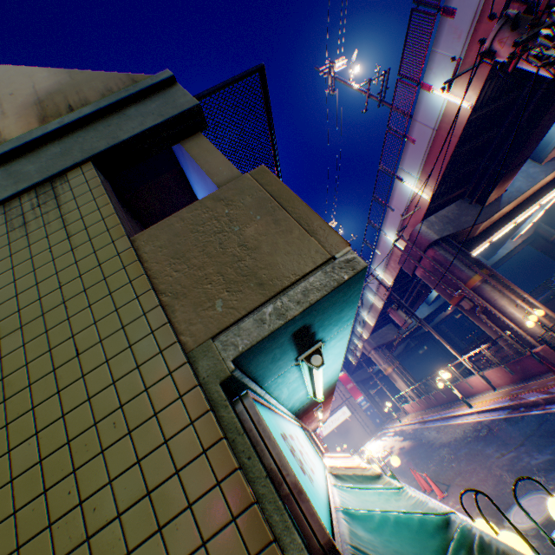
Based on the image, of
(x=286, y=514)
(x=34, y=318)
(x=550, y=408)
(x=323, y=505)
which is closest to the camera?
(x=286, y=514)

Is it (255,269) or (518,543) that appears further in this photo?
(518,543)

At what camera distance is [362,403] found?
144 ft

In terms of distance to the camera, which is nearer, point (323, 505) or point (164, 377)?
point (164, 377)

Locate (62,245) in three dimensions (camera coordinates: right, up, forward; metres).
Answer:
(-1.58, 0.23, 2.04)

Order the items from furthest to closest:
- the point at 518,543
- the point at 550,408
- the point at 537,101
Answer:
the point at 537,101
the point at 550,408
the point at 518,543

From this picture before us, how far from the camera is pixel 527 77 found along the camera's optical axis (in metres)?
11.9

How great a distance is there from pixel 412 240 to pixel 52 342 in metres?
18.6

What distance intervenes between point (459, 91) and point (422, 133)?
2.42m

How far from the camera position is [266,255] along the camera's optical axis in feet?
5.90

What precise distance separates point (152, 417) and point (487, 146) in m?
19.3

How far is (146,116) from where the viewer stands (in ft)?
8.96

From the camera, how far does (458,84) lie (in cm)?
1110

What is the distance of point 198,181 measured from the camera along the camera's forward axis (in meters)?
3.29

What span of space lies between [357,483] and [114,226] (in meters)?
4.55

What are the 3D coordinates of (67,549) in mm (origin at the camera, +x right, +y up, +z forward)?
(-865, -1118, 1142)

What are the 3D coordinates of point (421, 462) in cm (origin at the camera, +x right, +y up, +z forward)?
(775, -994, 1490)

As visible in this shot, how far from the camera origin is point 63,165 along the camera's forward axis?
8.21ft

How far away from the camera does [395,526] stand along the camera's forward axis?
1936 millimetres

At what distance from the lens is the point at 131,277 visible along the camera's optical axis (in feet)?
5.91

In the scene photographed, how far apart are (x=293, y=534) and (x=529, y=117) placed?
59.5ft

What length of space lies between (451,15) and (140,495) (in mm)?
15237

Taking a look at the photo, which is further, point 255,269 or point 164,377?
point 255,269
